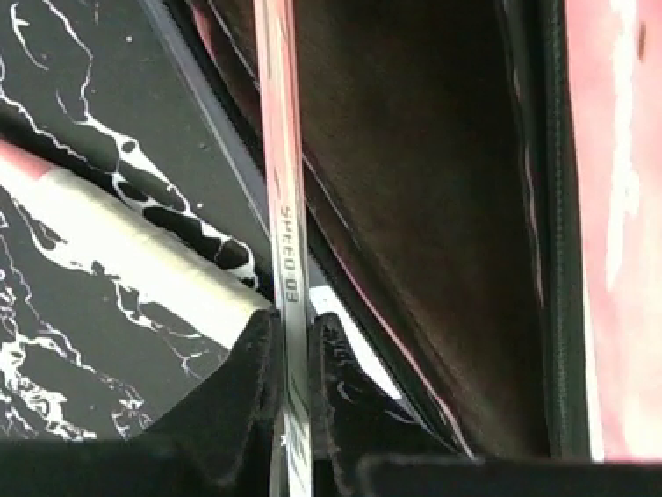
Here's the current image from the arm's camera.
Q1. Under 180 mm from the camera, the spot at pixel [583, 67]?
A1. Yes

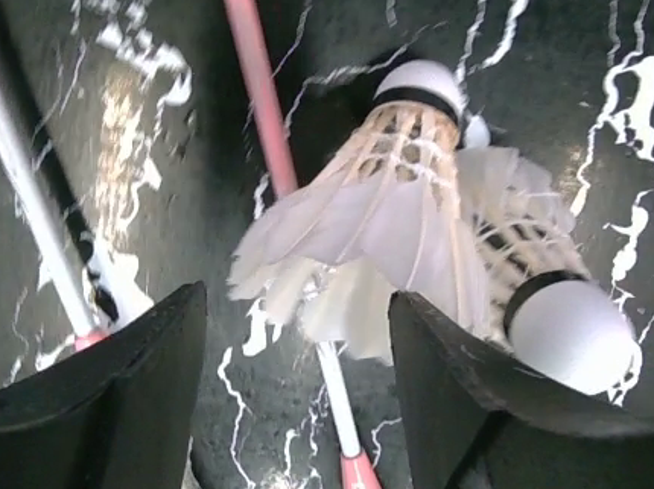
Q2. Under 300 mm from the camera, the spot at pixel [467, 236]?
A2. Yes

